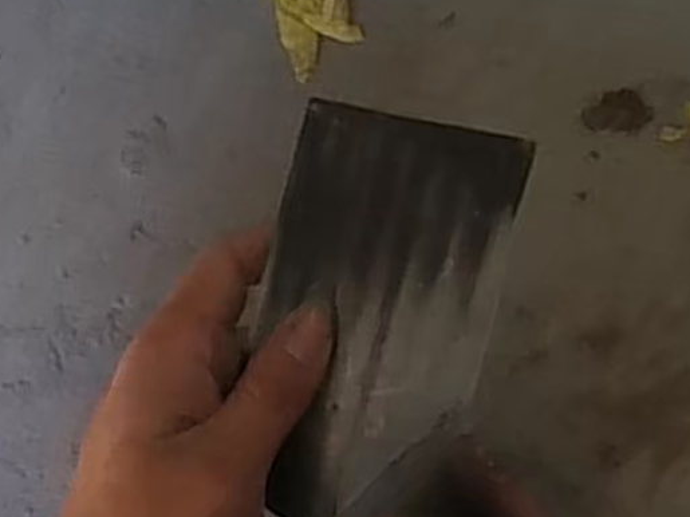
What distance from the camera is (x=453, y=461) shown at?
27.1 cm

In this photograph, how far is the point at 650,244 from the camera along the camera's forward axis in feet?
2.103

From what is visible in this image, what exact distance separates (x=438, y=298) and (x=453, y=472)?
59 mm

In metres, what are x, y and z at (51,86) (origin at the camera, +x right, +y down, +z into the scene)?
(-0.190, -0.111, 0.655)

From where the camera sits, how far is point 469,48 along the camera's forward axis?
0.652 m

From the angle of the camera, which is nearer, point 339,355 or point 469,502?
point 469,502

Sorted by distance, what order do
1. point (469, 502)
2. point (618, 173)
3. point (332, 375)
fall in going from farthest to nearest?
1. point (618, 173)
2. point (332, 375)
3. point (469, 502)

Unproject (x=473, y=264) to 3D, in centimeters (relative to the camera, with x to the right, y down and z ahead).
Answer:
(4.0, 0.2, 30.6)

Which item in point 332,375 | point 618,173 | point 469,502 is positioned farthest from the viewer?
point 618,173

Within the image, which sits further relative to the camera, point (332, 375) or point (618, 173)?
point (618, 173)

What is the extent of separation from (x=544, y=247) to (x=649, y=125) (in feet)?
0.339

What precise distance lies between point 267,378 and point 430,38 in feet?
1.349

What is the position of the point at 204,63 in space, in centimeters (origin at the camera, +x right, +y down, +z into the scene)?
(-9.1, -12.6, 65.3)

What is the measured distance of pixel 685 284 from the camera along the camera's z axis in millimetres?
638

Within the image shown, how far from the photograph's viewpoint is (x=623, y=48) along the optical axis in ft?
2.104

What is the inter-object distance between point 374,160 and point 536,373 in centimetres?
36.0

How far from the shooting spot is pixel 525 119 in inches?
25.29

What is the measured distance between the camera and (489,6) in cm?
65.3

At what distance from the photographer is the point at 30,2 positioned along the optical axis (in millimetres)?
656

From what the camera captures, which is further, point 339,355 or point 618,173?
point 618,173

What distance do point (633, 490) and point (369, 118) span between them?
40.9 cm

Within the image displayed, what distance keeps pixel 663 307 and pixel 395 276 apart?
38.6 centimetres

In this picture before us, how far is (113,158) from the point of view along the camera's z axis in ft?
2.142
